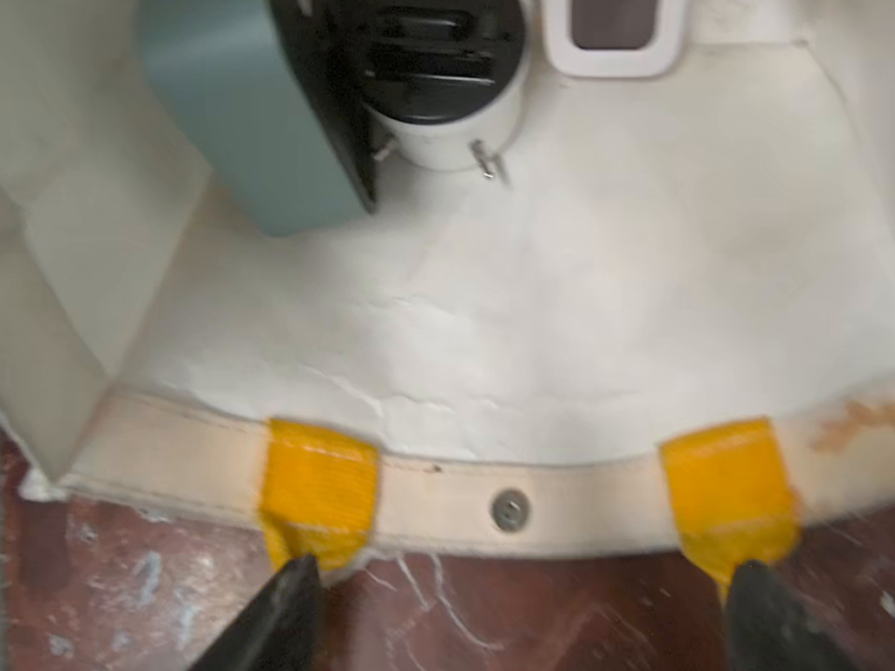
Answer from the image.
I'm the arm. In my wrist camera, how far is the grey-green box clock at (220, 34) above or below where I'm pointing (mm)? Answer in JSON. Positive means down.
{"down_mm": -65}
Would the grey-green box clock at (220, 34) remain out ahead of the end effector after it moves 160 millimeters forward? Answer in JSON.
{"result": false}
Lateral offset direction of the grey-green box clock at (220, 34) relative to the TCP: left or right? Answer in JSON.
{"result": "left"}
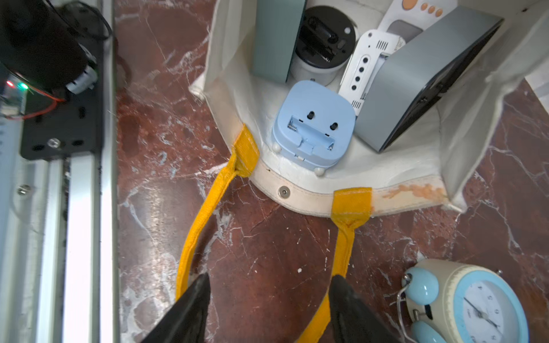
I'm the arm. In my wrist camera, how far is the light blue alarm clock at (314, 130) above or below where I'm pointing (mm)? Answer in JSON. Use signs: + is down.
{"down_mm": -29}
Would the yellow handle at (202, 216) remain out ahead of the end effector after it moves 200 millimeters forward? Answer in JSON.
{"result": false}
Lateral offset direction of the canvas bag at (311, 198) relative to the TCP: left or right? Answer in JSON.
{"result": "right"}
